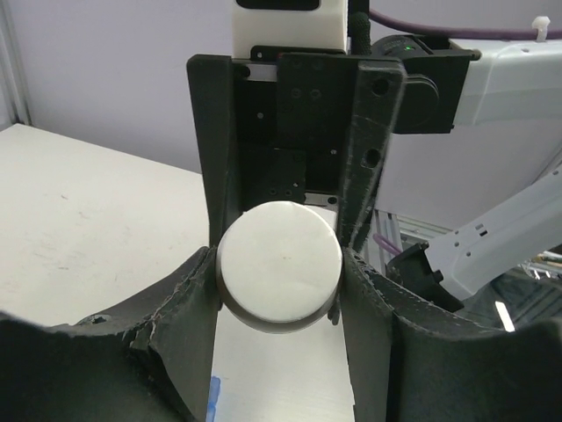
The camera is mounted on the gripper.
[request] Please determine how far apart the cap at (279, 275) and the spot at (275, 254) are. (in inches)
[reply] 0.3 inches or so.
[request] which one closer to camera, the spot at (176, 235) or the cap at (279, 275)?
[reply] The cap at (279, 275) is in front.
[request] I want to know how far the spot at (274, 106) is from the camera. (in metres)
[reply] Somewhere near 0.183 metres.
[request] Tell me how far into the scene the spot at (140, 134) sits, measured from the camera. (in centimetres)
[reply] It's 69.7 centimetres away.
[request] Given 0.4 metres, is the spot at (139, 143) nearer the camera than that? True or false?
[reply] False
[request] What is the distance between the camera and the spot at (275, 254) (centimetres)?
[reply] I'd say 11.5 centimetres.
